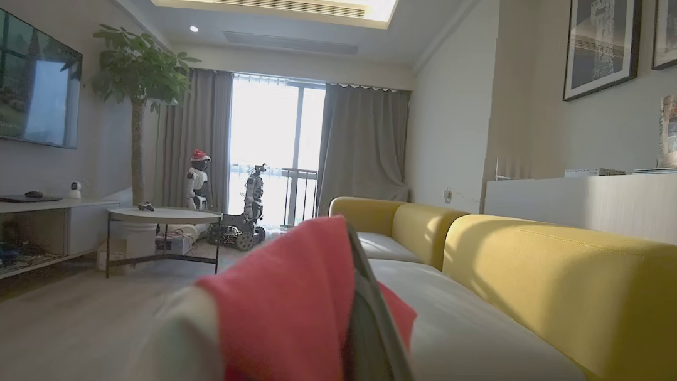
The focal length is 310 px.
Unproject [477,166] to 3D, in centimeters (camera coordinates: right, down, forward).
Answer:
(92.2, -16.4, 208.5)

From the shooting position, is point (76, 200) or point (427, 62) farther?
point (427, 62)

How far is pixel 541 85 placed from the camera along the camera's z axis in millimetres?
1949

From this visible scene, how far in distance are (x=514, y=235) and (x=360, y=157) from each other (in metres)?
2.703

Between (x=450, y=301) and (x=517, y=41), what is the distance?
1.860 metres

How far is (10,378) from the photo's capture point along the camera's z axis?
1021 mm

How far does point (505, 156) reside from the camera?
6.489ft

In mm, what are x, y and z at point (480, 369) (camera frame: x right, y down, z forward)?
(325, 410, 726)

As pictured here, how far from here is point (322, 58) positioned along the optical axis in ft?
13.016

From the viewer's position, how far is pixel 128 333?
1.407m

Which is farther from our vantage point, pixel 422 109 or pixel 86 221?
pixel 422 109

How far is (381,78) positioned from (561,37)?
7.672ft

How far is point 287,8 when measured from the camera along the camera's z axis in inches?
122.78

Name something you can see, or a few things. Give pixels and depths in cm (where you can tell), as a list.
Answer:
- red fabric (289, 295)
- round table (164, 215): 217.0 cm

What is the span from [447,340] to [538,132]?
1.645m

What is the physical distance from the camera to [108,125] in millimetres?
2684

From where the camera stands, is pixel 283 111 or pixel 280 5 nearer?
pixel 280 5

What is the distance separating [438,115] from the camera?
295.3 centimetres
